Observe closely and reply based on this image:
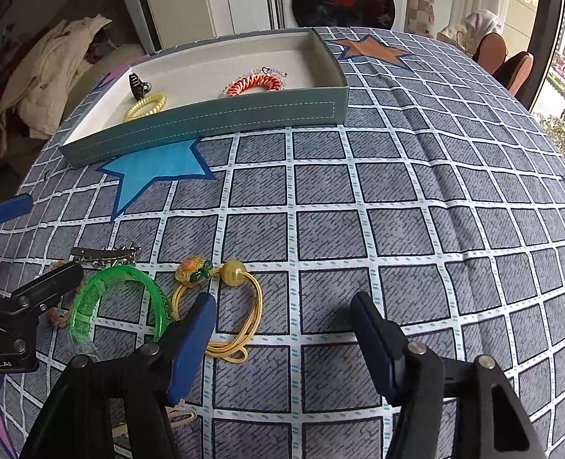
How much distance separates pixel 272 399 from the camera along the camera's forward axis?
10.2 cm

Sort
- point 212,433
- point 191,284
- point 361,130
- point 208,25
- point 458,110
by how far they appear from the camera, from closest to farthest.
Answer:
point 212,433
point 191,284
point 361,130
point 458,110
point 208,25

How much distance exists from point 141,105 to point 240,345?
287 mm

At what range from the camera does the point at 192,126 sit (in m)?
0.19

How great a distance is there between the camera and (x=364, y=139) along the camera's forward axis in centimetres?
18.9

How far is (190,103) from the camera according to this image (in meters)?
0.24

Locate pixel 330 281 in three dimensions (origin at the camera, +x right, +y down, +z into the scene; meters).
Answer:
(0.025, 0.027, 0.131)

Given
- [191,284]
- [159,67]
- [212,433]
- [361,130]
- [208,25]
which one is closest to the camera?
[212,433]

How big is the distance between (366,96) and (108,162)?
0.27 metres

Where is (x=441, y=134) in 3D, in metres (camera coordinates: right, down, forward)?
(0.141, -0.085, 0.188)

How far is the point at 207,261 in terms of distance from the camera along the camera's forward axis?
0.13 metres

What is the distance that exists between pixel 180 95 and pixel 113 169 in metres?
0.12

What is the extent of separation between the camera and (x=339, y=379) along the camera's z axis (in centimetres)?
10.5

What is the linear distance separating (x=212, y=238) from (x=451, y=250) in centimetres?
14.5

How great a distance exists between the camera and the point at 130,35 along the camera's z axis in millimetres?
808

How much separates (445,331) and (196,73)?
0.38 m

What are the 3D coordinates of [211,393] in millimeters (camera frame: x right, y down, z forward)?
(-34, 79, 104)

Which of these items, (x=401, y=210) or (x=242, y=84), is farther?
(x=242, y=84)

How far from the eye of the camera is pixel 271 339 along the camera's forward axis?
4.64 inches

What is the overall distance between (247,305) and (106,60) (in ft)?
3.85

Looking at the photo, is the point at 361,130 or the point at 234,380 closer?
the point at 234,380

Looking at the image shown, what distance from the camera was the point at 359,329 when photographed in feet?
0.33
